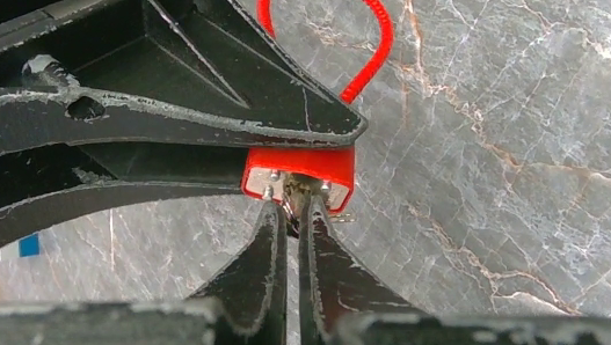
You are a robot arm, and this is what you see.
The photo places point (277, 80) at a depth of 15.7 centimeters.
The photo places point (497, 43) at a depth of 21.0 centimeters.
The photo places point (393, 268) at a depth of 24.9 centimeters.
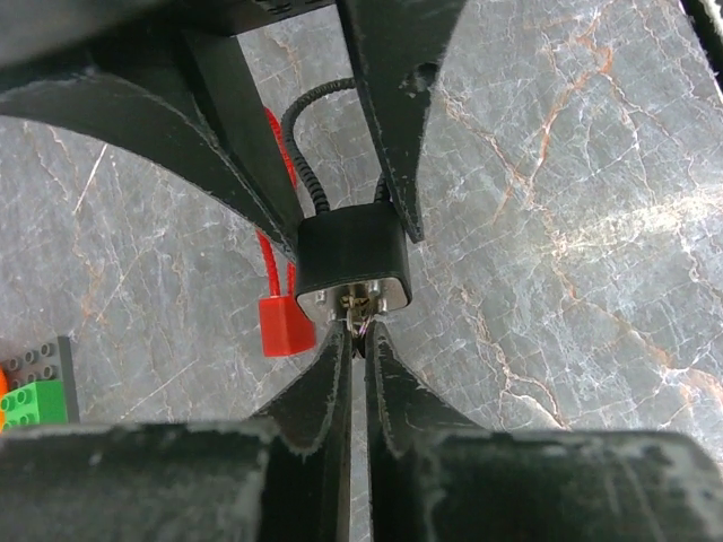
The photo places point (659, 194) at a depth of 22.9 centimeters.
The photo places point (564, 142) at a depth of 24.9 centimeters.
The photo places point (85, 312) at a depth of 34.8 centimeters.
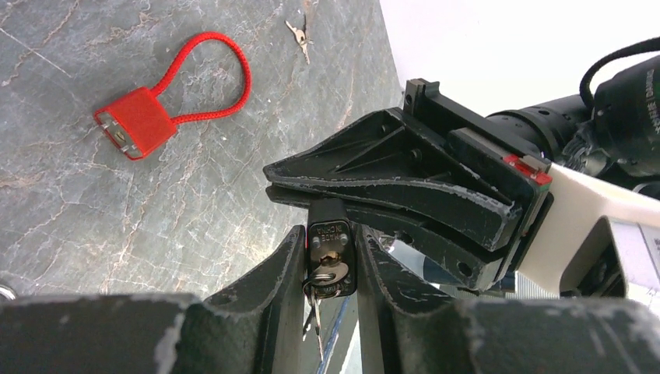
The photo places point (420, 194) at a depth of 15.3 centimeters.
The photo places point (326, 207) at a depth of 13.8 centimeters.
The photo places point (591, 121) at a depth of 17.6 centimeters.
